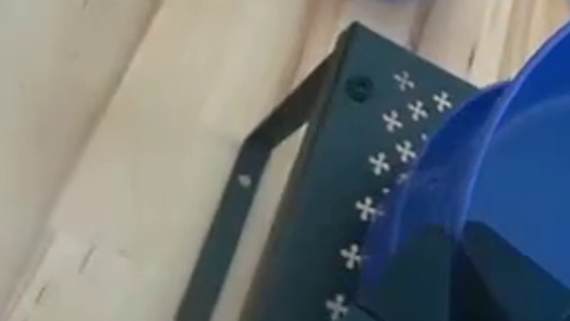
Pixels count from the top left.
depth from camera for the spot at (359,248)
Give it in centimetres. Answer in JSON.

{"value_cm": 19.6}

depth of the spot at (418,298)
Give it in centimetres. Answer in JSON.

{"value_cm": 7.5}

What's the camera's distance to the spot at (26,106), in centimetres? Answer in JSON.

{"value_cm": 31.2}

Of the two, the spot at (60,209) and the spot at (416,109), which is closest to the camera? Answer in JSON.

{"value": "spot at (416,109)"}

